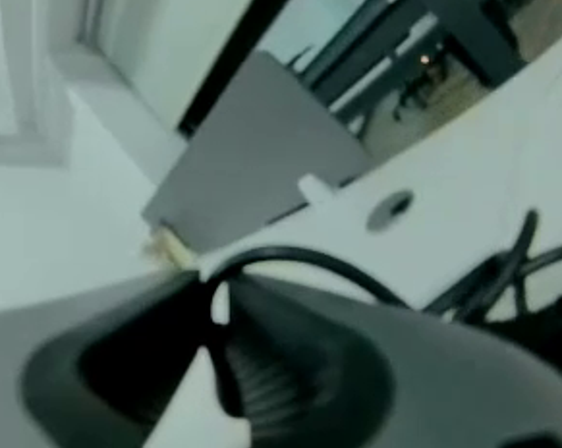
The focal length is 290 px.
Check which of point (431, 255) and point (89, 277) is farther from the camera.

Point (89, 277)

What's the as-the-crow-flies distance from point (230, 244) to point (228, 132)?

350mm

Point (62, 147) closer than 2400mm to the lens?

Yep

How far does point (431, 255) sit from point (62, 147)?

1755mm

